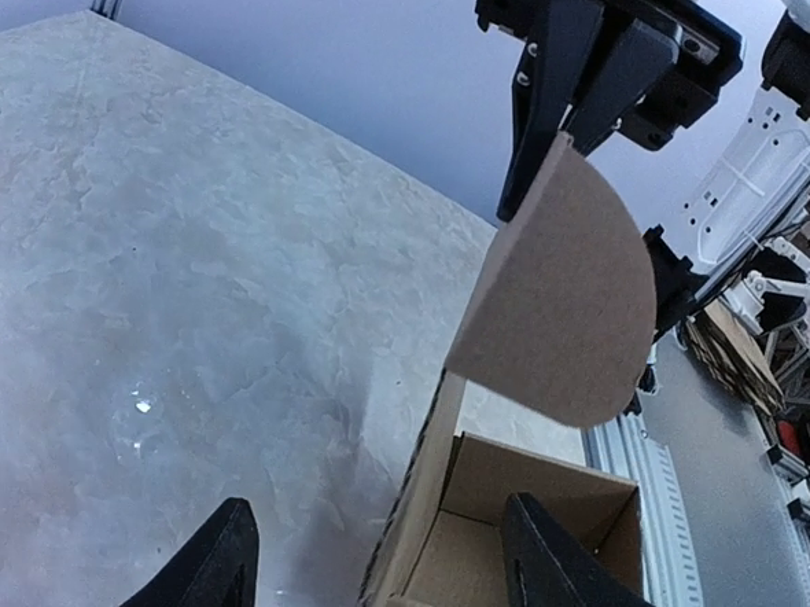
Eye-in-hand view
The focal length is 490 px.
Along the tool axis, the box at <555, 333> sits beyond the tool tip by 0.021 metres.
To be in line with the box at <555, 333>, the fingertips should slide 0.038 metres right.
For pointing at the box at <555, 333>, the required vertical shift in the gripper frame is up.
